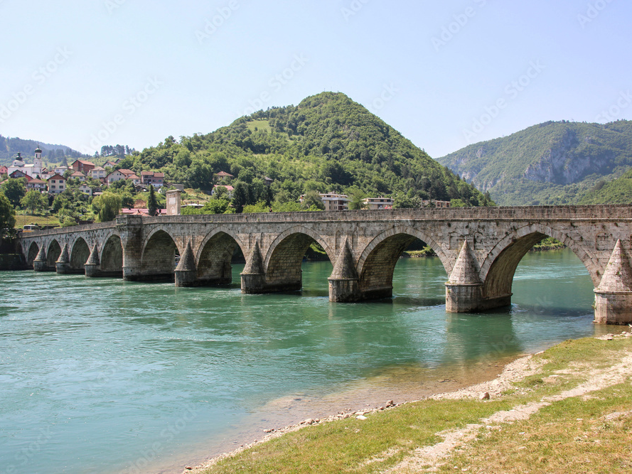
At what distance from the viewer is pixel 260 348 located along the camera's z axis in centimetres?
2308

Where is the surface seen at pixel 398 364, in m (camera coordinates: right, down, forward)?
(2.89, 4.47, 19.68)

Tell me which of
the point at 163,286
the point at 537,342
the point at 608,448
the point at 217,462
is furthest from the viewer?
the point at 163,286

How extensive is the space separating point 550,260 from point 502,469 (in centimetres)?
7052

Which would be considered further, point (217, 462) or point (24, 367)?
point (24, 367)

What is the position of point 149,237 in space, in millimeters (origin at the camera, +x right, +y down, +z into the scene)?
(-15712, 73, 52637)

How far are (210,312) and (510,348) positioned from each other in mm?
18055

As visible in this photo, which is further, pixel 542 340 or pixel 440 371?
pixel 542 340

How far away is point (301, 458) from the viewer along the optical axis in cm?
1048

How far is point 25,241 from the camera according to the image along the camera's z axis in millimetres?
78146

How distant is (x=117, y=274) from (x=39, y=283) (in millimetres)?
8645

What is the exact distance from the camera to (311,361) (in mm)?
20593

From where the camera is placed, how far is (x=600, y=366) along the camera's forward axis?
16.3 m

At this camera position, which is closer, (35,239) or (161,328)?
(161,328)

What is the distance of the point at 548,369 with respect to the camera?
16687mm

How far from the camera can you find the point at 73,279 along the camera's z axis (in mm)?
57605

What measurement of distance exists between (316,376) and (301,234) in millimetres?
21004

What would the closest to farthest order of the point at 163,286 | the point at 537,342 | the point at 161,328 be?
the point at 537,342, the point at 161,328, the point at 163,286

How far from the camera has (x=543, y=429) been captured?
10833mm

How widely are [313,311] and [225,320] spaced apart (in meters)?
5.01

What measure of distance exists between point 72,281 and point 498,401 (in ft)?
168

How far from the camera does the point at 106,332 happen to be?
89.5ft

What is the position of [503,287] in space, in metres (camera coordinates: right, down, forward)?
(10.12, 2.73, 30.33)
